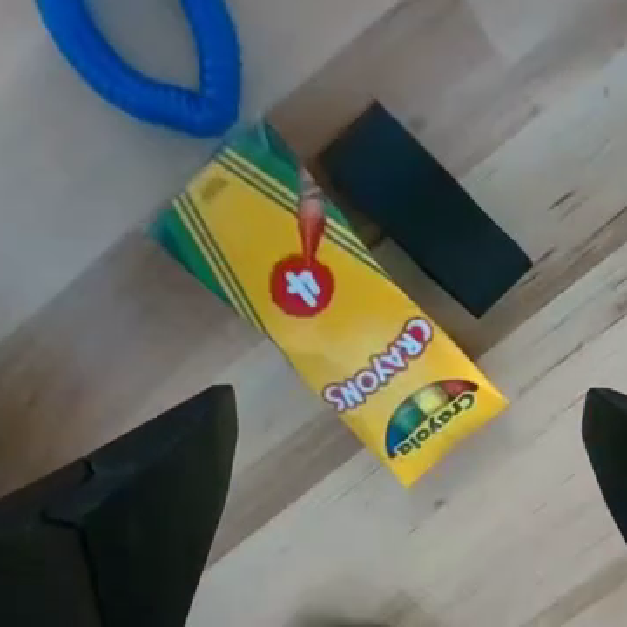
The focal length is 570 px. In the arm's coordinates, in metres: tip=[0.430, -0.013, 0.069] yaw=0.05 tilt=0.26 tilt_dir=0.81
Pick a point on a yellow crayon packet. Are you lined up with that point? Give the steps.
Yellow crayon packet: at (335, 323)
Going straight down, the gripper lands at: (372, 373)
Offset right in the image ≈ -0.009 m
Offset up in the image ≈ 0.013 m
Image right, in the arm's axes = (cos(yaw), sin(yaw)) = (cos(0.05), sin(0.05)) = (0.999, 0.050)
Image up, in the arm's axes = (-sin(yaw), cos(yaw)) = (-0.050, 0.999)
Move = offset right × image right + offset up × image up = -0.009 × (0.999, 0.050) + 0.013 × (-0.050, 0.999) = (-0.010, 0.013) m
New position = tip + move = (0.430, -0.013) + (-0.010, 0.013) = (0.420, 0.000) m
Distance to move = √((-0.010)² + 0.013²) = 0.016 m
Lined up (within 0.02 m)? 0.016 < 0.02, so yes
